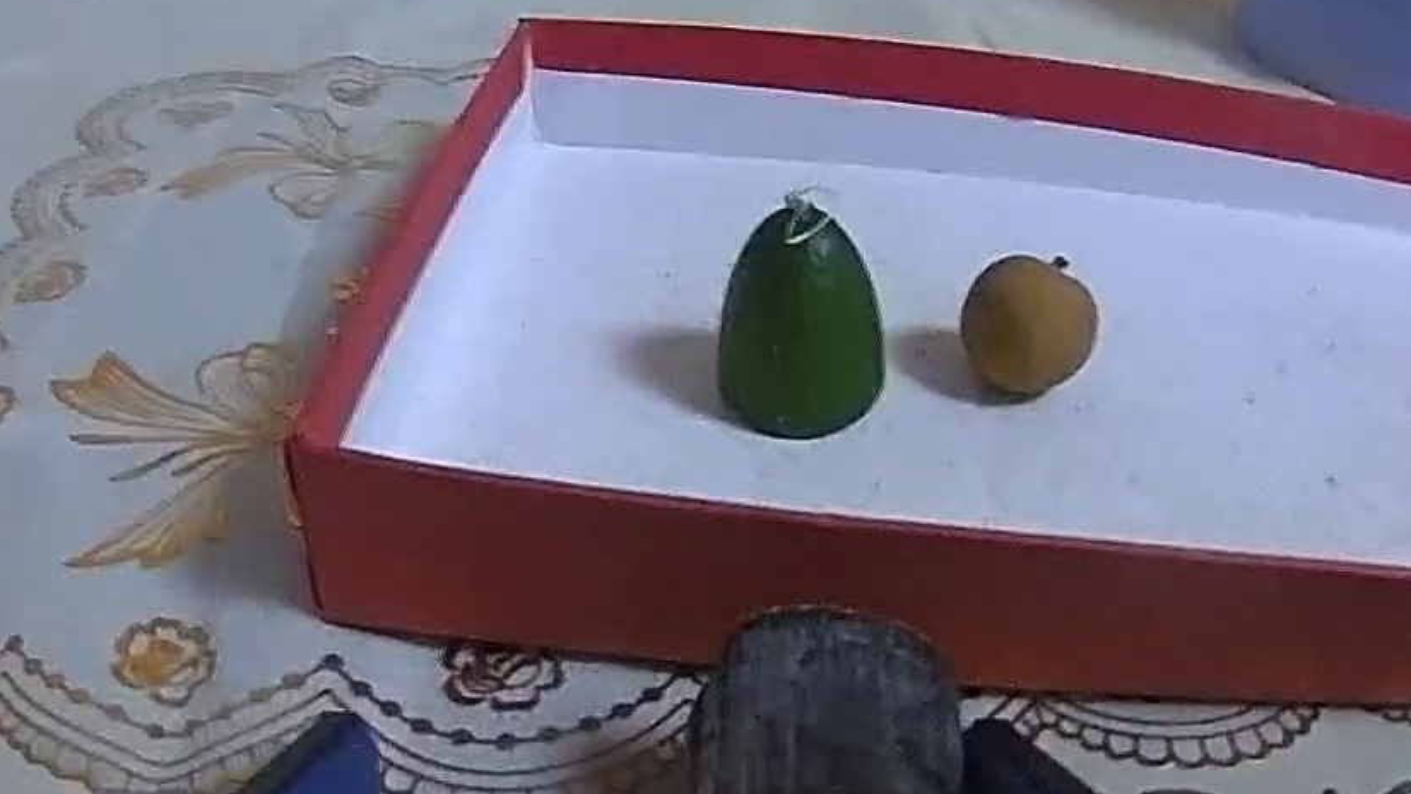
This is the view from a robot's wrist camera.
> If you cropped inward from the right edge of this photo, which would be cut off first, the brown round fruit at (1030, 322) or the green avocado-shaped fruit at (804, 327)?
a. the brown round fruit
b. the green avocado-shaped fruit
a. the brown round fruit
> Seen from the camera, in which direction would pushing the green avocado-shaped fruit at (804, 327) sideways never bring it nearer to the brown round fruit at (1030, 322): left or right?
a. left
b. right
a. left
